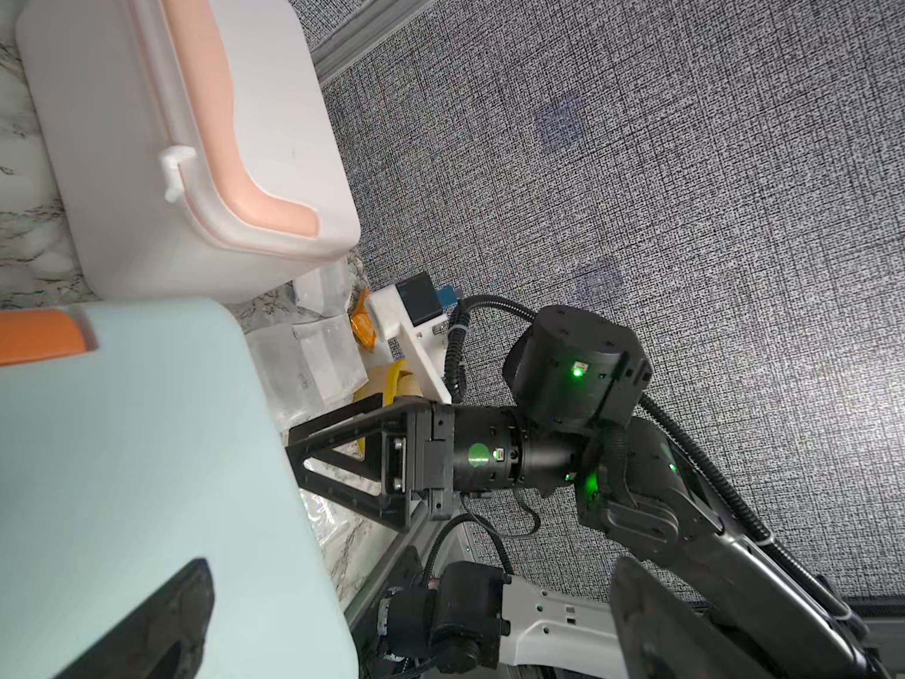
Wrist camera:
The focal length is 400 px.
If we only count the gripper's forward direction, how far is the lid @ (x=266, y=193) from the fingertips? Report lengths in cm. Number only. 19.2
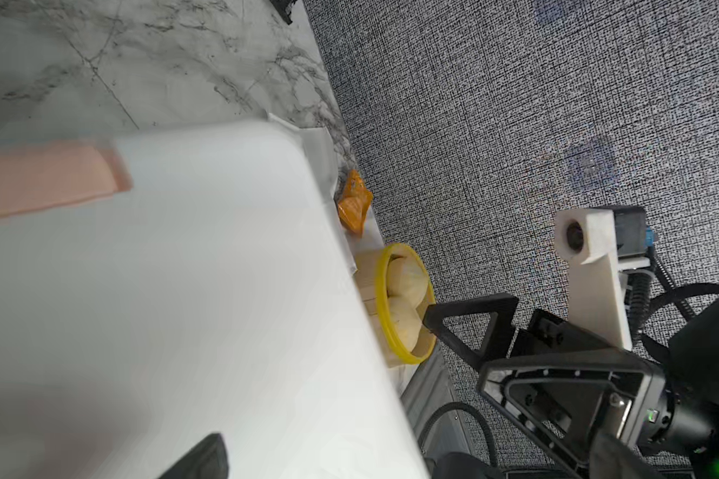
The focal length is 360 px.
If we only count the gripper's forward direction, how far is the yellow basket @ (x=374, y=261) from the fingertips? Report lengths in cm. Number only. 36.1
